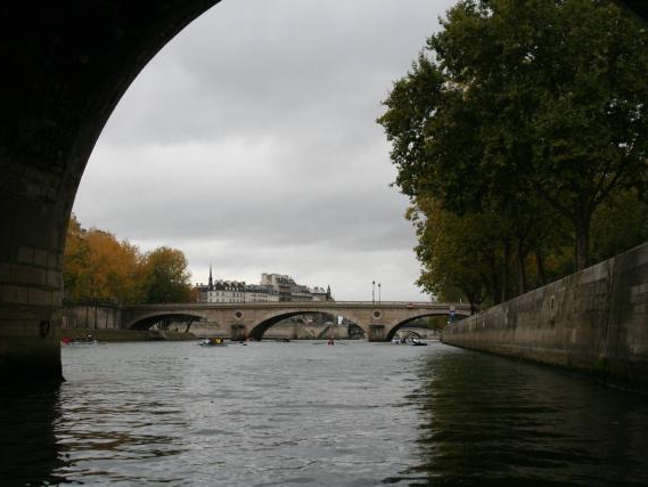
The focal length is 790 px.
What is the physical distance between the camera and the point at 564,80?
1108 inches

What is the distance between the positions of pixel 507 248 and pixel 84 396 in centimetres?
3846

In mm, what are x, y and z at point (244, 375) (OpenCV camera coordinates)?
(-2457, 4074, 24415)

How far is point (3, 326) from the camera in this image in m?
15.0

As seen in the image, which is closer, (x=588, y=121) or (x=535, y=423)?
(x=535, y=423)

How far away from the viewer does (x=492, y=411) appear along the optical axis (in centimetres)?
1227

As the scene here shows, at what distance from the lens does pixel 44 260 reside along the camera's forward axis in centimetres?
1621

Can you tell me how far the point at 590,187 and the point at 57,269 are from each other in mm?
20453

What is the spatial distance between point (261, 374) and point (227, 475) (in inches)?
726

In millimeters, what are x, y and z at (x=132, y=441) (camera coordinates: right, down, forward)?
(-2150, 2227, 8917)

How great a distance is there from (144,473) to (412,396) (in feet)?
29.6

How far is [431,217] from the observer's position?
56328mm

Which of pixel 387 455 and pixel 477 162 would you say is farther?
pixel 477 162

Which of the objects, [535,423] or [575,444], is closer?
[575,444]

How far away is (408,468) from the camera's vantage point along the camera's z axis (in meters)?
7.12

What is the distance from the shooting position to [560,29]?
27.6 metres

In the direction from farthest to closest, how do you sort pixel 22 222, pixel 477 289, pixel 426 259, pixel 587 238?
pixel 477 289, pixel 426 259, pixel 587 238, pixel 22 222

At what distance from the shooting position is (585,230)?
3125 cm

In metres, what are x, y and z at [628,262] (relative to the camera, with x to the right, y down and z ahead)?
(6.58, 0.42, 17.00)

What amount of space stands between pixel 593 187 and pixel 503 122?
538 cm

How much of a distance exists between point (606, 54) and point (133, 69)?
1782 cm

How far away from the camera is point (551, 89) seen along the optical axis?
28.3 m

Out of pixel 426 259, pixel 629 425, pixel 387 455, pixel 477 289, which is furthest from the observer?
pixel 477 289
